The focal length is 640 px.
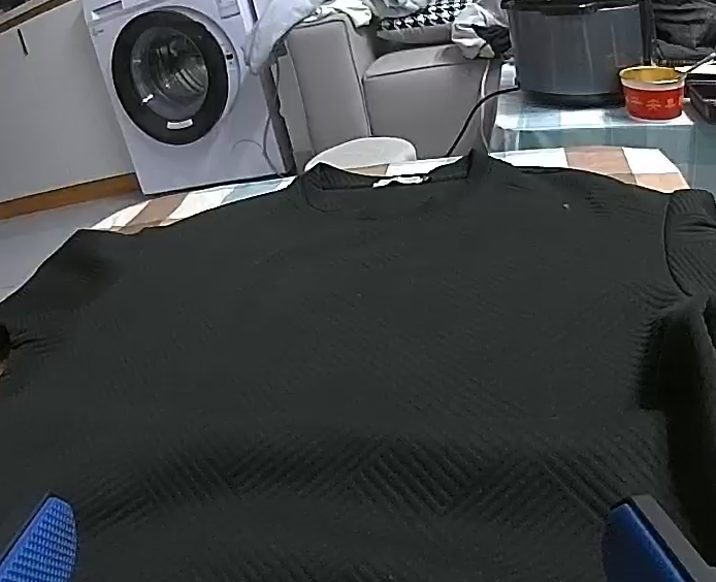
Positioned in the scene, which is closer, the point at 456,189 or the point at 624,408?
the point at 624,408

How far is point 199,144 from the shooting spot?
2.43 m

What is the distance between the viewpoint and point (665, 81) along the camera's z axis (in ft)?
3.32

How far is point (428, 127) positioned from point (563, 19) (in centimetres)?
89.8

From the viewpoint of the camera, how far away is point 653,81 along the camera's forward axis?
1055 millimetres

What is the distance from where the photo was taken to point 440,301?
45.4cm

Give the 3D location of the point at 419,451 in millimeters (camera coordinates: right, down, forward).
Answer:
(33, 84, 324)

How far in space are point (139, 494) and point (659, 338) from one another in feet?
1.07

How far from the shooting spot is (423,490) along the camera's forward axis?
307mm

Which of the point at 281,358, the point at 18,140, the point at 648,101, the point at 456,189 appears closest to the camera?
the point at 281,358

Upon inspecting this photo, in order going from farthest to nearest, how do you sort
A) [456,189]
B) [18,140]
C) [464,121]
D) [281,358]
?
[18,140], [464,121], [456,189], [281,358]

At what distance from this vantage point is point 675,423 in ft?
0.98

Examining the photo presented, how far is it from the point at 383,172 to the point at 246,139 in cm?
175.6

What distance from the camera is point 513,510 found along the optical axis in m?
0.28

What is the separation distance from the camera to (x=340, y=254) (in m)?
0.56

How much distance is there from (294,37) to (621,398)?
1798 millimetres

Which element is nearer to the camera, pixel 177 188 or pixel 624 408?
pixel 624 408

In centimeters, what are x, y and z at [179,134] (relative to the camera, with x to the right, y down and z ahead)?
(-69.5, -61.8, 235.8)

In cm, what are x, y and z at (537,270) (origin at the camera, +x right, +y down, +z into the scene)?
(13.4, -1.6, 46.2)

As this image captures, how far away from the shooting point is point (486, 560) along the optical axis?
26.5 cm

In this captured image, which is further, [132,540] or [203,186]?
[203,186]

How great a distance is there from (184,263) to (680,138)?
0.89m

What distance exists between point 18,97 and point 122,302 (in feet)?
8.79
